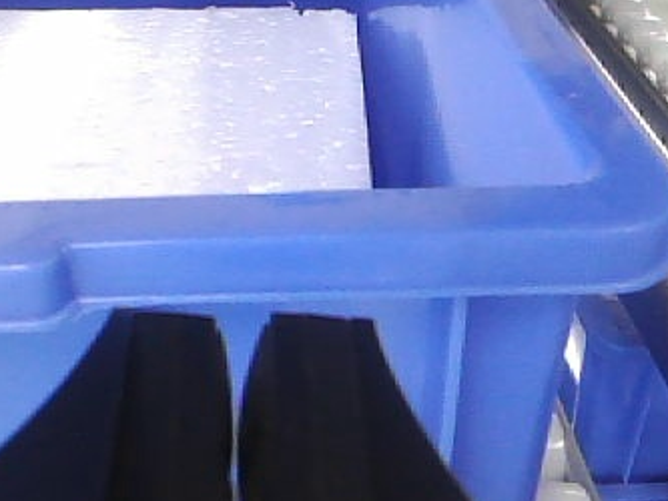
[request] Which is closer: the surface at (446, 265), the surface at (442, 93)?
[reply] surface at (446, 265)
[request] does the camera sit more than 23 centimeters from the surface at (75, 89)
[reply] Yes
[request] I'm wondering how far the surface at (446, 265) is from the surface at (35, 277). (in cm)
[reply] 7.3
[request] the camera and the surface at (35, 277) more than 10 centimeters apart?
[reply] Yes
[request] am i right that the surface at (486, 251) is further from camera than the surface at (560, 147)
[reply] No
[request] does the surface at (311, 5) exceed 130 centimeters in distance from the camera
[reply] No
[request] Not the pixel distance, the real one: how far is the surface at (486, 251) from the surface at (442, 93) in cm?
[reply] 14.2
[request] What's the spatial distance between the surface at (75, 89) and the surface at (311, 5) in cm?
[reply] 22.5
